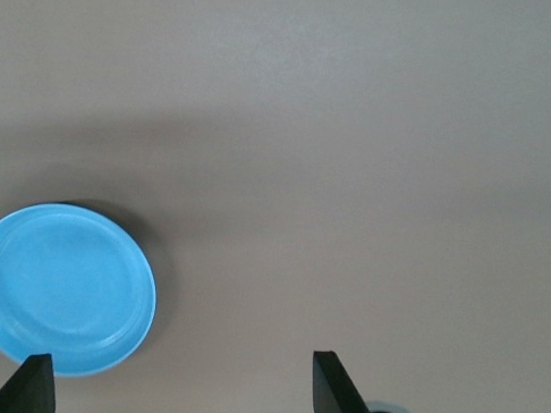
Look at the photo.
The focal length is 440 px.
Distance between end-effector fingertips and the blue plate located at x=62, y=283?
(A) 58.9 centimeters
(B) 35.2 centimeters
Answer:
B
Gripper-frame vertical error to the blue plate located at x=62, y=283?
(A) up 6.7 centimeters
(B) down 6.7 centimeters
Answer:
B
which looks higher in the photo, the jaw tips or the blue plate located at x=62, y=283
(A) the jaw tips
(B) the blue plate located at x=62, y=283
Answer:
B
